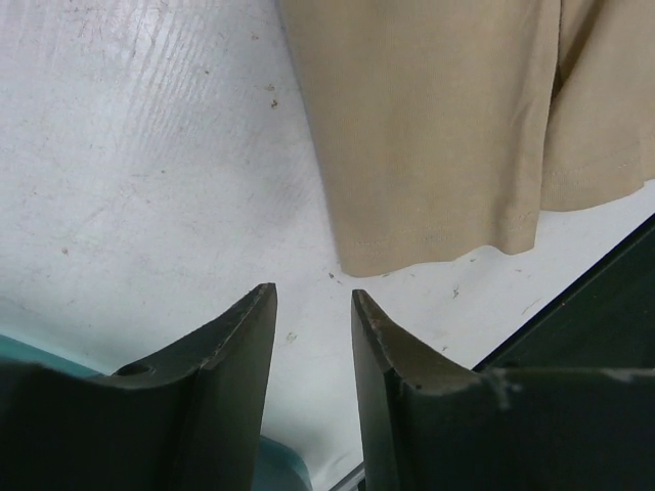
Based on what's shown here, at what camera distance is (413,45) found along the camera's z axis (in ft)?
0.519

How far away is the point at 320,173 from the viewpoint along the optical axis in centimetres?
18.6

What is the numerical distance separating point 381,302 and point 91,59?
0.183 m

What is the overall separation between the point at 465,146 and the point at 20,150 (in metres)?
0.192

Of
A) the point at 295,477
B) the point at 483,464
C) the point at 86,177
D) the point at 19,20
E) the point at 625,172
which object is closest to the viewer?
the point at 483,464

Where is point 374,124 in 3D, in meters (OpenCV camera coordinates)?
(0.021, -0.054, 0.174)

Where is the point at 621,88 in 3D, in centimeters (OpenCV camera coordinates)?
(13.3, -7.3, 17.9)

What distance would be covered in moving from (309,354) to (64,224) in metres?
0.156

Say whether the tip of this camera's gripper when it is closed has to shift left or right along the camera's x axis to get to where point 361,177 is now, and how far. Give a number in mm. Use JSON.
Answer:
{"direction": "right", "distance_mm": 22}

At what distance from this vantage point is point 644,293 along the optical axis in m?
0.262

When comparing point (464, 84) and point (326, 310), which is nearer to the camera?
point (464, 84)

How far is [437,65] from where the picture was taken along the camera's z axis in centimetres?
16.4

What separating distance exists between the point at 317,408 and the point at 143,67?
0.246 metres

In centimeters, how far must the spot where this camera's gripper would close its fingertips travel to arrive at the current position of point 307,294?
8.0

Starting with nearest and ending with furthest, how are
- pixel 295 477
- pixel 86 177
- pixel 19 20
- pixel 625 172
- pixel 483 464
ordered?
pixel 483 464, pixel 19 20, pixel 86 177, pixel 625 172, pixel 295 477

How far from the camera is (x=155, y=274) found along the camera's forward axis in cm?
20.9

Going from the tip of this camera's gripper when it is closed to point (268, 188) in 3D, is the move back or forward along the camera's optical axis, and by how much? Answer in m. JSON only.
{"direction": "forward", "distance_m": 0.039}

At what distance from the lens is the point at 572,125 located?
7.32 inches

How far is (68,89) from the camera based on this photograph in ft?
0.504

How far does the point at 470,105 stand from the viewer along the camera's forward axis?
175 millimetres

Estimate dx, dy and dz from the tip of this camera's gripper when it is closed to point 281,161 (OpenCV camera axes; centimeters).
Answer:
(-1.5, -5.7, 3.1)

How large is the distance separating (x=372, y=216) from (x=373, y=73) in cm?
6.7

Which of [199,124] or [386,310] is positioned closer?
[199,124]

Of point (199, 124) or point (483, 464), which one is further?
point (199, 124)

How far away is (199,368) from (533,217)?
0.623ft

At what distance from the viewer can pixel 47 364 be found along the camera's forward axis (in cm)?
23.0

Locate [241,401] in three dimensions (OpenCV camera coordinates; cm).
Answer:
(-2.0, 3.7, 9.7)
